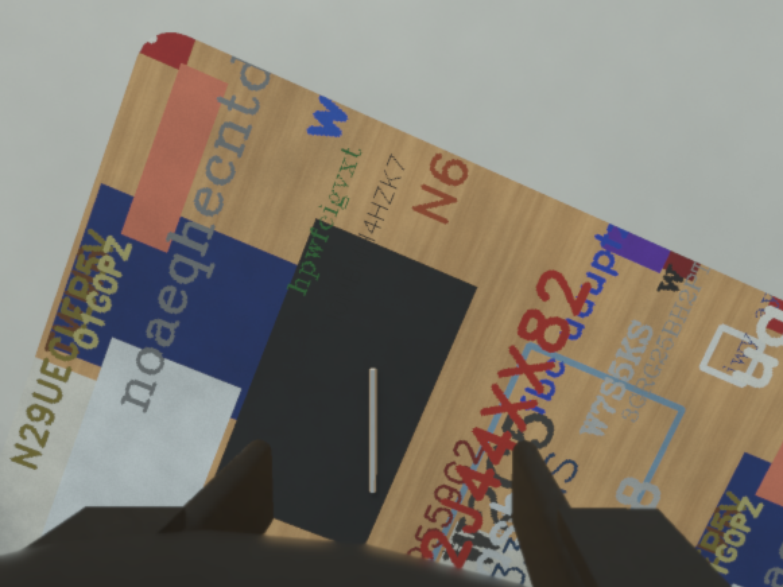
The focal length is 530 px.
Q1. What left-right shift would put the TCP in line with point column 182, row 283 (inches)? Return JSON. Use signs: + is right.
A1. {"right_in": -3.8}

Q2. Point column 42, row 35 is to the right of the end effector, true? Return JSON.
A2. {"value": false}

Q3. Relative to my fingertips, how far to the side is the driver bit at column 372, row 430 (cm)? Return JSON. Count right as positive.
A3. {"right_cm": -1.7}

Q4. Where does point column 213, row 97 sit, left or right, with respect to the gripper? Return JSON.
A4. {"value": "left"}

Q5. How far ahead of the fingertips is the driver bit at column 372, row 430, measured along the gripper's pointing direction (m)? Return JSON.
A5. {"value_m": 0.102}

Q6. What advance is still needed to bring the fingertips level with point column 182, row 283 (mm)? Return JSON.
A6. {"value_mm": 100}

